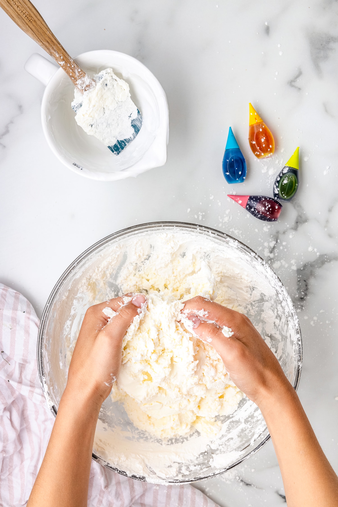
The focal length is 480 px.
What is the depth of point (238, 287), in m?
0.47
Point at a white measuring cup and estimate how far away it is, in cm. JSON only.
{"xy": [87, 145], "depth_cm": 48.5}
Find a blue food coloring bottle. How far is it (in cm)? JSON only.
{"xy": [233, 161], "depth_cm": 48.2}
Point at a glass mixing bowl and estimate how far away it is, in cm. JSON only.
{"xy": [114, 414], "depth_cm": 47.1}
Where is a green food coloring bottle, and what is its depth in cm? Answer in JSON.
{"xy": [288, 179], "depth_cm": 48.1}
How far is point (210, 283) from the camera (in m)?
0.45
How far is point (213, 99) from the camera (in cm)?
49.3
